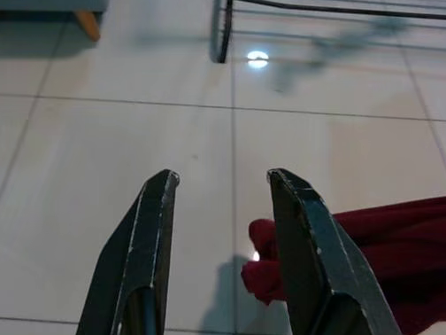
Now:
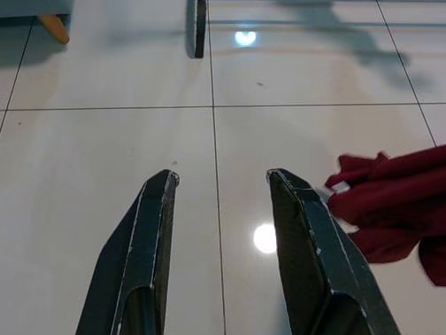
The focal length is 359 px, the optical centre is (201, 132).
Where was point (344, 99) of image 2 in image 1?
[358, 111]
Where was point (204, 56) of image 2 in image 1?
[227, 61]
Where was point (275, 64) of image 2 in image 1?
[293, 74]
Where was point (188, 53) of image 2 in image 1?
[211, 58]
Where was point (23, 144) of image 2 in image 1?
[51, 129]
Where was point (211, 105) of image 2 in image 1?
[230, 107]
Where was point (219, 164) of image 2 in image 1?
[236, 161]
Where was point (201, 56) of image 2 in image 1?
[224, 61]
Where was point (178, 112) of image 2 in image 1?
[199, 111]
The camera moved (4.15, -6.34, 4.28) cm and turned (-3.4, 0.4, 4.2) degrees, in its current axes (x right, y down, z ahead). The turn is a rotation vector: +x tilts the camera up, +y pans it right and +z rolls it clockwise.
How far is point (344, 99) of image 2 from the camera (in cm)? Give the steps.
Same point in image 1: (358, 111)
Lens distortion: small
With the camera's turn undone = (358, 111) rotated by (3.4, -0.4, -4.2) degrees = (353, 78)
Disparity in y = 78 - 99 = -21 px
Pixels from centre = 78 - 132 = -54 px
Depth = (focal length * move down - pixels from centre * move ahead) / disparity = (359 * (-6.34) - (-54) * 4.28) / (-21) = (-2276.06 - (-231.12)) / (-21) = -2044.94 / (-21) = 97.4 cm
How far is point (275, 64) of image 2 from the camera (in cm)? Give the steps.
Same point in image 1: (293, 74)
Lens distortion: small
With the camera's turn undone = (293, 74) rotated by (3.4, -0.4, -4.2) degrees = (286, 45)
Disparity in y = 45 - 64 = -19 px
Pixels from centre = 45 - 132 = -87 px
Depth = (focal length * move down - pixels from centre * move ahead) / disparity = (359 * (-6.34) - (-87) * 4.28) / (-19) = (-2276.06 - (-372.36)) / (-19) = -1903.7 / (-19) = 100.2 cm
